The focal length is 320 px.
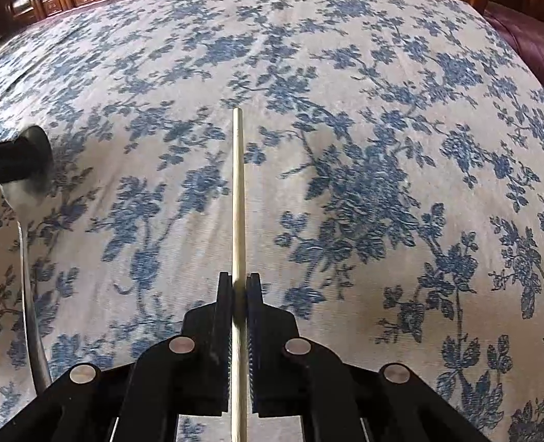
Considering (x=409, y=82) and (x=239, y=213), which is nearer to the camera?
(x=239, y=213)

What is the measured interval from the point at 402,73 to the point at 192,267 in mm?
227

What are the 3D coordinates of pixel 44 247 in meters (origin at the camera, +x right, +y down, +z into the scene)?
(-0.142, 0.018, 0.161)

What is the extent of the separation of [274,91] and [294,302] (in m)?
0.16

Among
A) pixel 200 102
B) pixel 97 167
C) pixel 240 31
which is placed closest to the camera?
pixel 97 167

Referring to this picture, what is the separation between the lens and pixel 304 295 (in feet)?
0.46

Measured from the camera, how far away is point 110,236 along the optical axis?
0.16 meters

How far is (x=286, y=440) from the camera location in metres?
0.10

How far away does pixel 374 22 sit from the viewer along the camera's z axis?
0.30 meters

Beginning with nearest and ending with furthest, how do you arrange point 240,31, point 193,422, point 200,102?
point 193,422
point 200,102
point 240,31

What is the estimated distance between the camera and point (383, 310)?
13.3 cm

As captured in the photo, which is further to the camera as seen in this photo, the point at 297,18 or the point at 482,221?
the point at 297,18

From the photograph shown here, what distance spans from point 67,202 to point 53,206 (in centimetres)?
1.3

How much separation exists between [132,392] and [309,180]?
0.14 meters

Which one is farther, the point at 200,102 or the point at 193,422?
the point at 200,102

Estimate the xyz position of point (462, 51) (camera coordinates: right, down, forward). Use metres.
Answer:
(0.212, -0.177, 0.262)

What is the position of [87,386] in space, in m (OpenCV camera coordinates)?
(-0.043, 0.041, 0.059)

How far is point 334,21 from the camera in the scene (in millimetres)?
302

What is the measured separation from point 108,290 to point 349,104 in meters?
0.19

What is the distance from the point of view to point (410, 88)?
222mm

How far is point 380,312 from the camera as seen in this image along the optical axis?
5.21 inches

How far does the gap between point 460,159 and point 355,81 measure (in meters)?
0.10

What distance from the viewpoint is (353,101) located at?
21.3cm
